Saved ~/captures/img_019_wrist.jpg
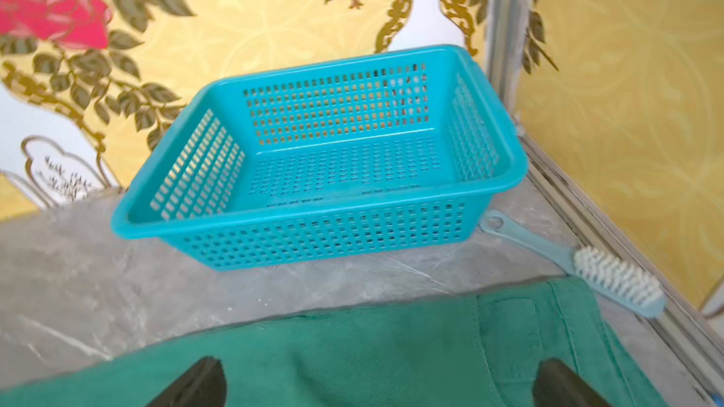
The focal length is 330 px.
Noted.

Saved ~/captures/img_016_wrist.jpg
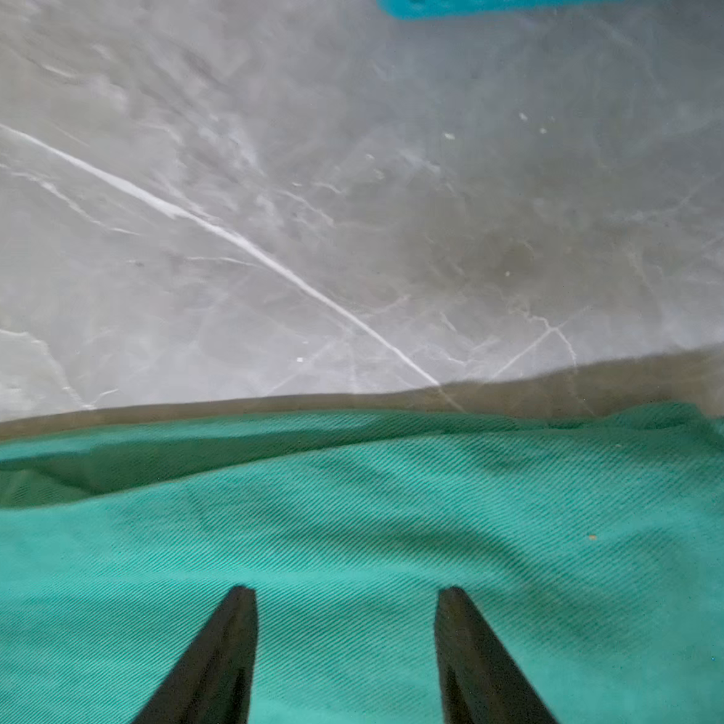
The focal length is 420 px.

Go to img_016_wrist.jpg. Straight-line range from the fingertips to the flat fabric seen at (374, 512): 0.082 m.
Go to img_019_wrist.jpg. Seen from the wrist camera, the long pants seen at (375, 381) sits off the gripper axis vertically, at 0.155 m down.
